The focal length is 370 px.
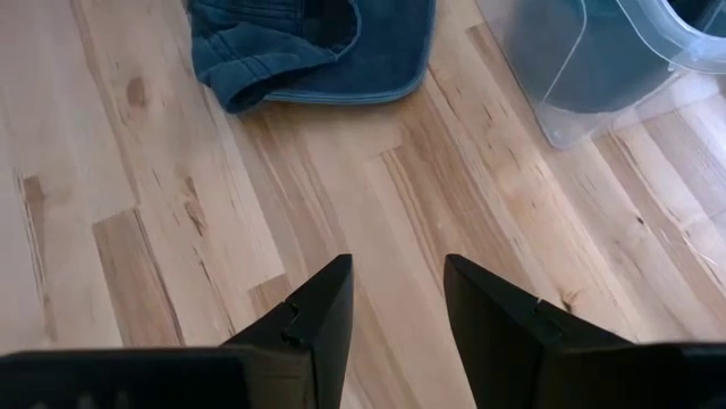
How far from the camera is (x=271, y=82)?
0.29 metres

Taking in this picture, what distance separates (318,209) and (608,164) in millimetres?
237

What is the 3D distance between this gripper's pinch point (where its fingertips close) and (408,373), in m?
0.19

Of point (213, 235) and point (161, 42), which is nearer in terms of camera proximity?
point (213, 235)

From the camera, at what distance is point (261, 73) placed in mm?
288

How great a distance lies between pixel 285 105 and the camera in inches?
12.49

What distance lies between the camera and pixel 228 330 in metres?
0.28

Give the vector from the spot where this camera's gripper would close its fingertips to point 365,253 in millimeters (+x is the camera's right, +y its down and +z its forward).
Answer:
(-14, 19, 176)

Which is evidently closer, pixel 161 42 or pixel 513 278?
pixel 513 278

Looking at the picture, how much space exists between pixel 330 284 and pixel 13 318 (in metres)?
0.34

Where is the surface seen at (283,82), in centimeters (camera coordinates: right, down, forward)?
(-6.9, -9.6, 28.7)

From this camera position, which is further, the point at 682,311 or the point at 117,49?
the point at 117,49

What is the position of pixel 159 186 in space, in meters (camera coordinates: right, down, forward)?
(-0.176, -0.015, 0.305)

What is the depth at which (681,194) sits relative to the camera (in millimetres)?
286

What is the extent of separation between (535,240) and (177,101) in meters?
0.32

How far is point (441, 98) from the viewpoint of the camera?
1.027 feet

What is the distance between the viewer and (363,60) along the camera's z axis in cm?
30.9

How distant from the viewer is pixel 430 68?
32.0 cm

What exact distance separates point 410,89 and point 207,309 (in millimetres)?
239

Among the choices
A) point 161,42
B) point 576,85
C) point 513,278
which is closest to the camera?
point 576,85

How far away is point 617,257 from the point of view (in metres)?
0.28

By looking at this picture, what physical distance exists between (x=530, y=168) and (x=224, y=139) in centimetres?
25.6

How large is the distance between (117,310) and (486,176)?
0.31 m

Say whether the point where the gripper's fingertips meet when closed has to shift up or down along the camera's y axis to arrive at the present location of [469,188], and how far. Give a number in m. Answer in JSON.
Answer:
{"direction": "up", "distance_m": 0.032}

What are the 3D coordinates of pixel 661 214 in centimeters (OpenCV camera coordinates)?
(22.7, 0.7, 28.3)

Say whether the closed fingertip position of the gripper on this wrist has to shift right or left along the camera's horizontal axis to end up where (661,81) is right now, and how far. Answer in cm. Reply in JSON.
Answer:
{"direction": "right", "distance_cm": 14.1}

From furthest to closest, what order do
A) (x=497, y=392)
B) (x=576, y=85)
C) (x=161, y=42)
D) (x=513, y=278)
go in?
(x=161, y=42) > (x=513, y=278) > (x=576, y=85) > (x=497, y=392)
